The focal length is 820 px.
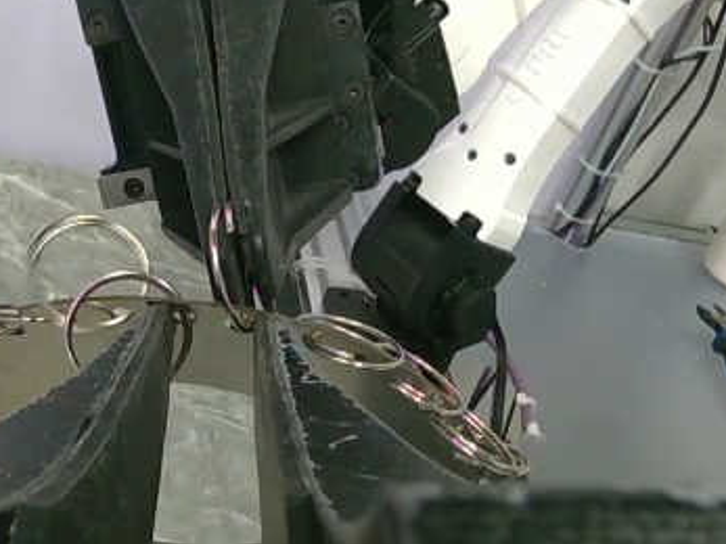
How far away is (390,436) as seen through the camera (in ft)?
0.301

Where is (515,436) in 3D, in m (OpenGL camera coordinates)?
(0.102, -0.112, -0.587)

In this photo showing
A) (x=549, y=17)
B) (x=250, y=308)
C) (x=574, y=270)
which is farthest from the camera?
(x=574, y=270)

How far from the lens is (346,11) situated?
0.210m

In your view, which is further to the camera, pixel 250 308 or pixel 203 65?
pixel 203 65

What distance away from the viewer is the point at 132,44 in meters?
0.201

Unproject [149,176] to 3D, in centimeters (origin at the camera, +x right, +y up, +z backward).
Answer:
(-5.8, 2.6, -21.8)

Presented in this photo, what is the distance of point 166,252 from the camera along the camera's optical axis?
64.0cm

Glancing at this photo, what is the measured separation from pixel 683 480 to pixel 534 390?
112 mm

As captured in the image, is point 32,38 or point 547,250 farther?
point 547,250

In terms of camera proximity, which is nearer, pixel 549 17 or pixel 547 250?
pixel 549 17

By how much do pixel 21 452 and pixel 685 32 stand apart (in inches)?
30.43

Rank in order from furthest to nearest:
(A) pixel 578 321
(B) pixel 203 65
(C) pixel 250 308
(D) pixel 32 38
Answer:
(A) pixel 578 321, (D) pixel 32 38, (B) pixel 203 65, (C) pixel 250 308

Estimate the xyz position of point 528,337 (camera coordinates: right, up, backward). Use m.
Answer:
(0.131, -0.053, -0.693)

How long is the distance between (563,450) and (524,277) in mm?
216

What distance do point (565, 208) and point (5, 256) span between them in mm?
543

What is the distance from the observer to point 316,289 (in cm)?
65.7

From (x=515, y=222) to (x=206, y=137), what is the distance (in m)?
0.350

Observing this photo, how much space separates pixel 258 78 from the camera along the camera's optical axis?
0.169 meters

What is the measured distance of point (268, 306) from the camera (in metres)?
0.149

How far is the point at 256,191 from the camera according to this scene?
0.500ft

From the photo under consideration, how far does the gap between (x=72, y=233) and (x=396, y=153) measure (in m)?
0.373

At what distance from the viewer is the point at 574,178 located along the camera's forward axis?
2.761ft
